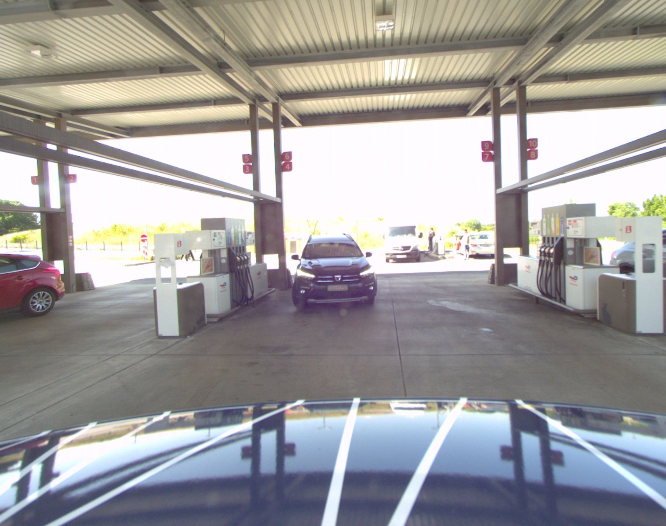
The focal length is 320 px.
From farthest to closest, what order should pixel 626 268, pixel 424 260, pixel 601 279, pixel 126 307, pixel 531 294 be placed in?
pixel 424 260
pixel 126 307
pixel 531 294
pixel 626 268
pixel 601 279

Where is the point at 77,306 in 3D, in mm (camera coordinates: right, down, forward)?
(-6866, 1147, 9285)

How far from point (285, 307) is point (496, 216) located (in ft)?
20.1

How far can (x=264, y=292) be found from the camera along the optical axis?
8.41 metres

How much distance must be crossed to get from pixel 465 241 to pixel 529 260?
8.84 metres

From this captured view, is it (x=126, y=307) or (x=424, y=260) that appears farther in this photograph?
(x=424, y=260)

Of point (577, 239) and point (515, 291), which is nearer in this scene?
point (577, 239)

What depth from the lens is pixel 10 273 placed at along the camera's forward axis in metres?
7.51

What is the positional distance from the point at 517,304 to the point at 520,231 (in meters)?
2.53

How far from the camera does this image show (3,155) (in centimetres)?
334

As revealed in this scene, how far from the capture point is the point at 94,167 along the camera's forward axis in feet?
11.4

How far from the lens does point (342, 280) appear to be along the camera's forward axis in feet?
20.7

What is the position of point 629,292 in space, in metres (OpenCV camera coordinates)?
(4.04, 0.40, 4.01)

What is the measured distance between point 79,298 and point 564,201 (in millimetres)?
39430

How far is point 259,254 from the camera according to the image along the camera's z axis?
957 cm

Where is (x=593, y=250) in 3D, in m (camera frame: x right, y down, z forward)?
(4.67, -0.22, 5.28)

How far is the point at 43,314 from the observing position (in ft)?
25.1

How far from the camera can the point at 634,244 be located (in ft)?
13.0

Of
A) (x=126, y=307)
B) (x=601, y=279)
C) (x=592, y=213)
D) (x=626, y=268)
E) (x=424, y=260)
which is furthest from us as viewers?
(x=424, y=260)

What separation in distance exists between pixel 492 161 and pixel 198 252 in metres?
7.67

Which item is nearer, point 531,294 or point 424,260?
point 531,294

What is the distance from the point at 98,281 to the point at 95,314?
8177 millimetres

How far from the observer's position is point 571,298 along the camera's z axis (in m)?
5.28
